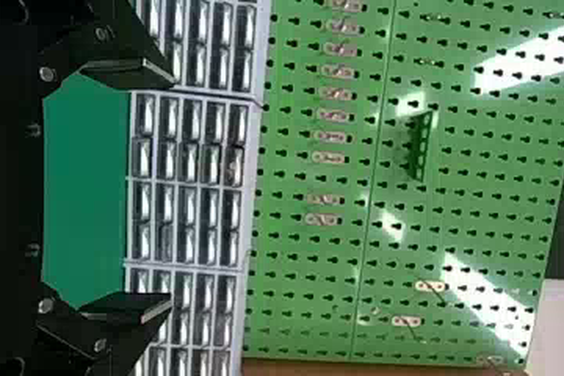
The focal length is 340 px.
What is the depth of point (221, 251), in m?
0.661
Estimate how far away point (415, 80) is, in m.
0.799
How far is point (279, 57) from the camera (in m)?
0.766
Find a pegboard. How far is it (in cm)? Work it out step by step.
Location: (423, 90)
Endpoints: (261, 165), (559, 189)
Span in the image = √((559 − 261)² + (189 − 165)²) = 299 px
Physical span ≈ 75.5 cm
Depth = focal length × physical span / span in the image = 340 × 75.5 / 299 = 85.9 cm
